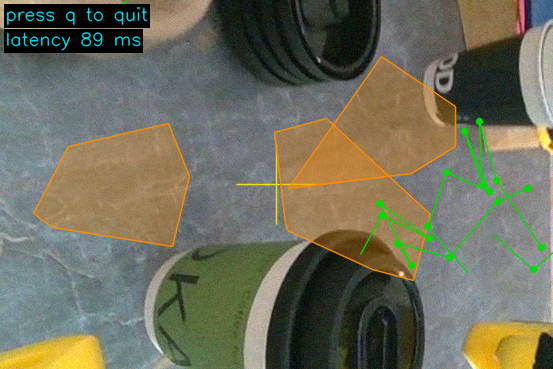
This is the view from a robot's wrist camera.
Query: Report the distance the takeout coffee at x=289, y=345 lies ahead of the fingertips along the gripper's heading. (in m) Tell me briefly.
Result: 0.072 m from the fingertips.
